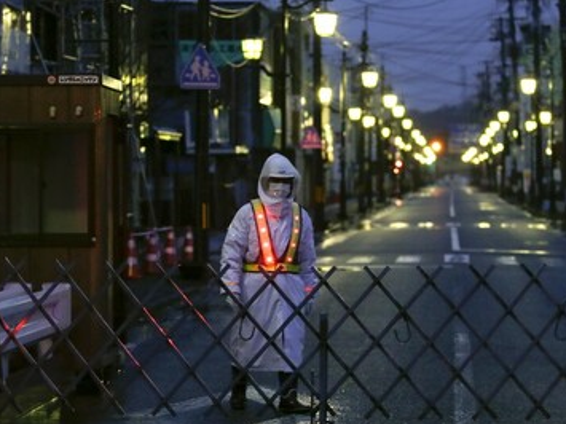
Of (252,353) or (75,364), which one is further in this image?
(75,364)

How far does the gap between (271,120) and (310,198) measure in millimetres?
16768

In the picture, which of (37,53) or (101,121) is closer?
(101,121)

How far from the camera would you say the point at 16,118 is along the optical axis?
41.1 ft

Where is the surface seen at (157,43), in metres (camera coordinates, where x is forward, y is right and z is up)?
(54.86, -5.25, 7.00)

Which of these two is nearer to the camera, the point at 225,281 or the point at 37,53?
the point at 225,281

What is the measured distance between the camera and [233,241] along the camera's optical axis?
1019cm

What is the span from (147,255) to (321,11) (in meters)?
14.3

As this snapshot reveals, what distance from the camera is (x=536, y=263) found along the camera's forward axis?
30233 mm

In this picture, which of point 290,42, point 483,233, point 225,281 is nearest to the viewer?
point 225,281

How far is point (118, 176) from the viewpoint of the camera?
13214mm

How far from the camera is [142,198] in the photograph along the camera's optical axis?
3414cm

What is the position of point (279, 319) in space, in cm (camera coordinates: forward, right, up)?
(1020, -2, -83)

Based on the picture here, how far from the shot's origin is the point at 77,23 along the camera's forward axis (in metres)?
29.9

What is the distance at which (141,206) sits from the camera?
32.8m

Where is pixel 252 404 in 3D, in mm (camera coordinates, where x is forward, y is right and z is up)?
(10926, -250, -1587)

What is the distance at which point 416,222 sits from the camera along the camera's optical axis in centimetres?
5599

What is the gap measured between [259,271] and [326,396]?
5.26 feet

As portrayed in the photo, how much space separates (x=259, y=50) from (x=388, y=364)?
66.8ft

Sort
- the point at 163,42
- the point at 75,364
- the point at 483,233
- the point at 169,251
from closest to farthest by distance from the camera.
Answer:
the point at 75,364 < the point at 169,251 < the point at 483,233 < the point at 163,42

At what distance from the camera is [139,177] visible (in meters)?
28.3

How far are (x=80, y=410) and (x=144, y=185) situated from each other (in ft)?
60.3

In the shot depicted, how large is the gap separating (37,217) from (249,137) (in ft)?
146
